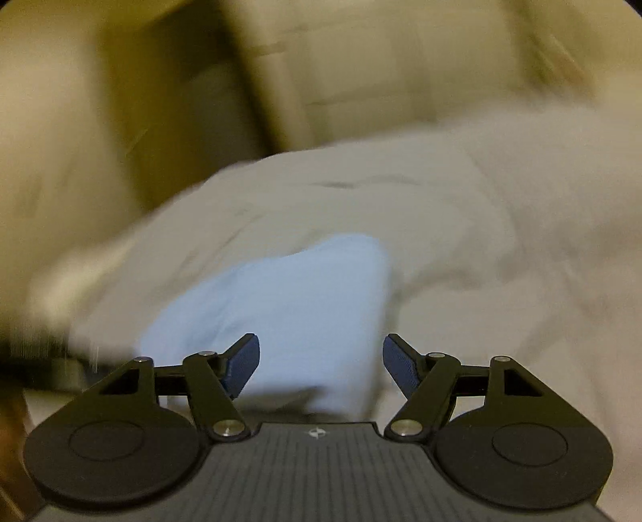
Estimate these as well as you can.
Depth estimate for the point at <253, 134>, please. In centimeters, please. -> 291.6 cm
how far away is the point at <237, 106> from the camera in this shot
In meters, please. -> 2.759 m
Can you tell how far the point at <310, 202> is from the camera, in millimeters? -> 611 mm
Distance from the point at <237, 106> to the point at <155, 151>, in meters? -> 1.262 m
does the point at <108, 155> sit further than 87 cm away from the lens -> yes
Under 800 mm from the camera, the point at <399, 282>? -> yes
